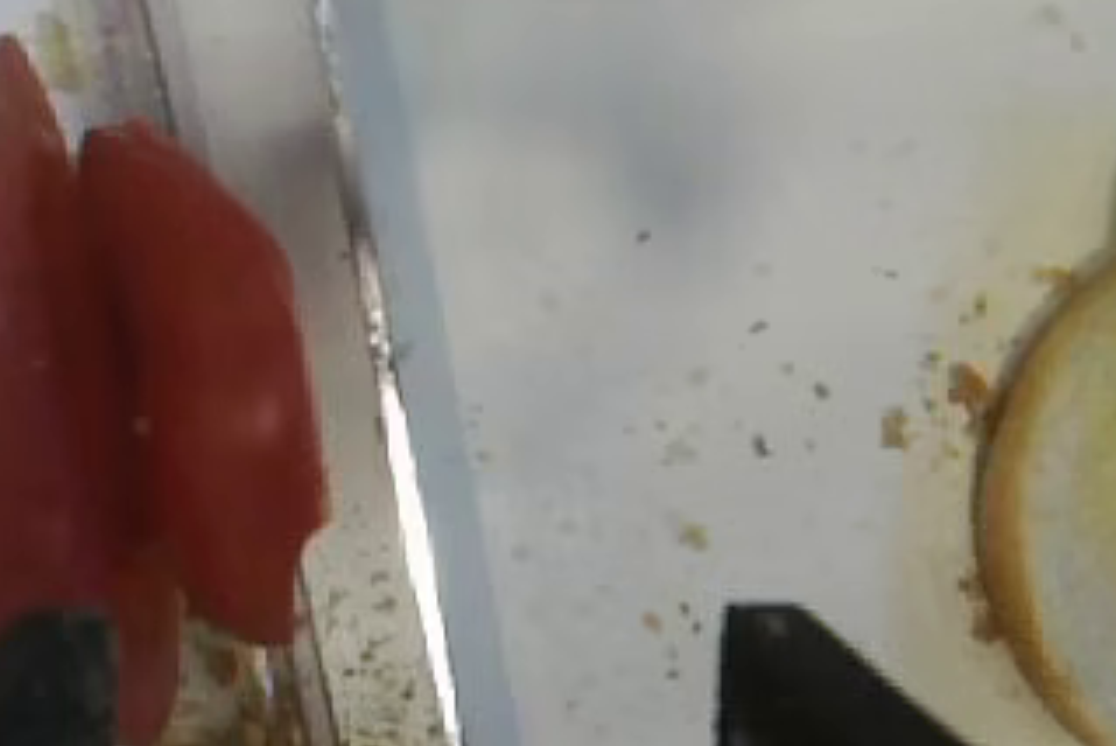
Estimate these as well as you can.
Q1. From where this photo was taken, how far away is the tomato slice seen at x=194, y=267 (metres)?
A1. Approx. 0.171 metres.

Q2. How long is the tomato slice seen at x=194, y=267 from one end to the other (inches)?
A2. Approx. 2.2 inches.

